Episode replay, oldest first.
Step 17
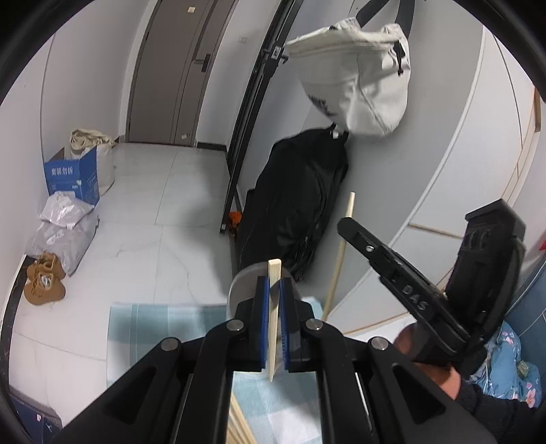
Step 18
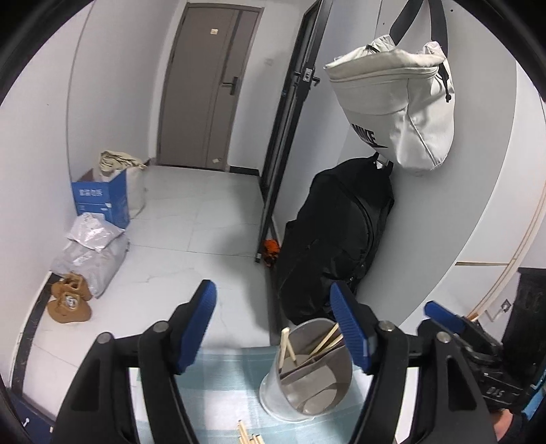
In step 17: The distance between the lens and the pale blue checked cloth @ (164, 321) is 32 cm.
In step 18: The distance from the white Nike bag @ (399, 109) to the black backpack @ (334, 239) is 28 cm.
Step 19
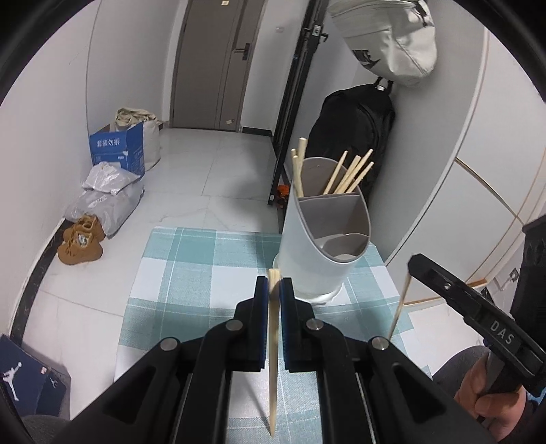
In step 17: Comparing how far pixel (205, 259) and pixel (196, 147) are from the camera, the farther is pixel (196, 147).
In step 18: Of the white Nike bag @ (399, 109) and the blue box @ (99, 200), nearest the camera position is the white Nike bag.
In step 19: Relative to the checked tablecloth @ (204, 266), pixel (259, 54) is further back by 131 cm.
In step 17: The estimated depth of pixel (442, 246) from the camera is 49 cm.
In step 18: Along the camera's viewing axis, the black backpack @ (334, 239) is 42 cm out.
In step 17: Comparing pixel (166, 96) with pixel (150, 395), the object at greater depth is pixel (166, 96).
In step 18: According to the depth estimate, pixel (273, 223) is 144 cm from the camera.
